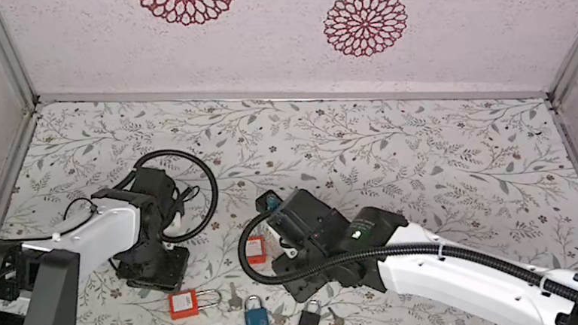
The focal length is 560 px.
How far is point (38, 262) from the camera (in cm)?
52.7
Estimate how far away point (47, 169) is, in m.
1.12
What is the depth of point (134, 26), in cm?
113.9
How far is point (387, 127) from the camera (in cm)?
118.9
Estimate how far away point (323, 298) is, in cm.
94.3
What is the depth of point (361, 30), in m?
1.16
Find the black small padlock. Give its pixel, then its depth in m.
(311, 322), 0.915 m
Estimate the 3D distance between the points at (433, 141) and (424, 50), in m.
0.20
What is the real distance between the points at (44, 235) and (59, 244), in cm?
3.2
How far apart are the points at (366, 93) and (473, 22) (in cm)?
26.9
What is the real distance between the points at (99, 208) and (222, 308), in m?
0.35
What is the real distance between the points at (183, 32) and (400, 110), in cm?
49.1
